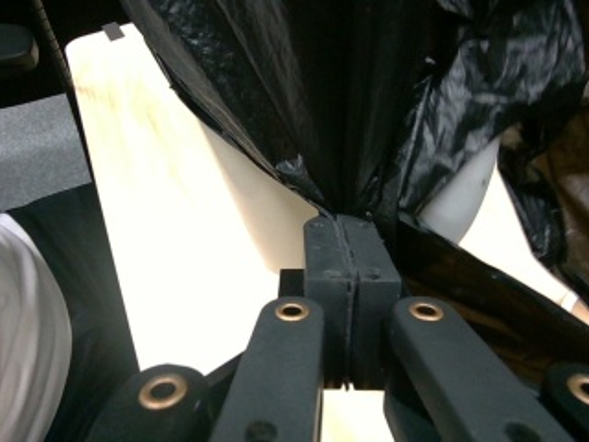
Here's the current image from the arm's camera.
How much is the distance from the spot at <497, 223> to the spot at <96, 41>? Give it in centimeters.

Around 53.6 centimeters.

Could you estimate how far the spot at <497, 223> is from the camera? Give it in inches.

The camera is 12.6 inches from the spot at <497, 223>.

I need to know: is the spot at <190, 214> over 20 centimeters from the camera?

Yes.

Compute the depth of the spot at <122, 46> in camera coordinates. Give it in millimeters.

Roughly 520 millimeters.

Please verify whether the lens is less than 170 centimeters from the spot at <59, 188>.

Yes.

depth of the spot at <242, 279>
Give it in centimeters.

Approximately 30.2 centimeters.

